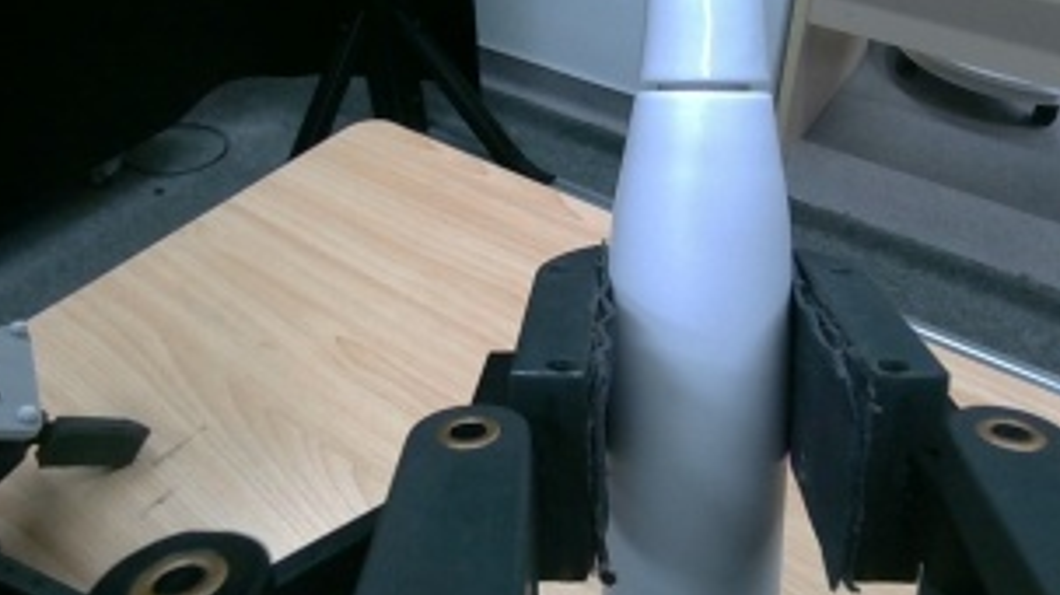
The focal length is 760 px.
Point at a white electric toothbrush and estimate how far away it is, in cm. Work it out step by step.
Location: (697, 243)
Edges: (610, 261), (788, 263)
Apparent size = sqrt((788 - 610)^2 + (263 - 261)^2) = 178 px
True size ≈ 2.2 cm
Distance from the camera = focal length * true size / apparent size = 760 * 2.2 / 178 = 9.4 cm
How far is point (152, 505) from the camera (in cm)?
35.6
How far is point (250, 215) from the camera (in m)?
0.511
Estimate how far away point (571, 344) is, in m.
0.079
